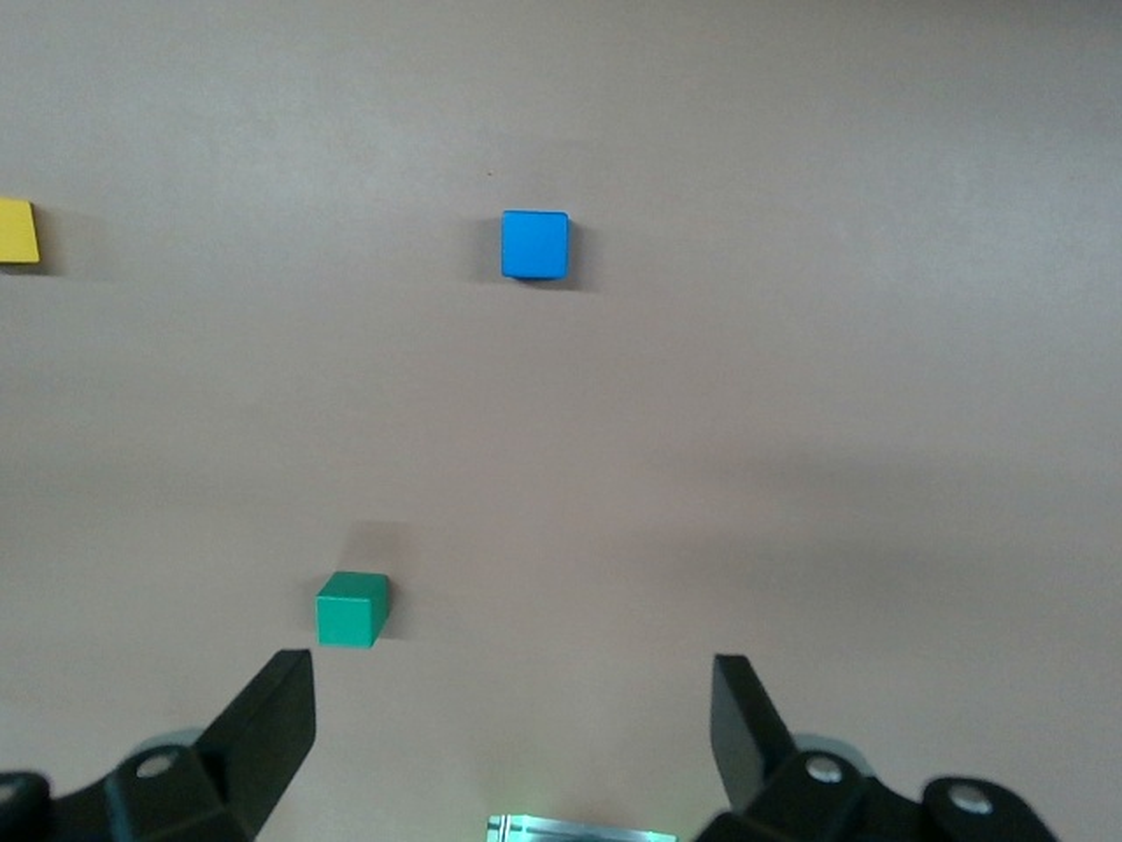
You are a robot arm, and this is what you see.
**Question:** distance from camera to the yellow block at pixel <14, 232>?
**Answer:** approx. 55.4 centimeters

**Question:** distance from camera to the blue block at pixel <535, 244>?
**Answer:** approx. 52.0 centimeters

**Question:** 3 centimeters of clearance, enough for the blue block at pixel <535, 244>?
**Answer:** no

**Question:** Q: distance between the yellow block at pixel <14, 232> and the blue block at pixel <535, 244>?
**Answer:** approx. 43.3 centimeters

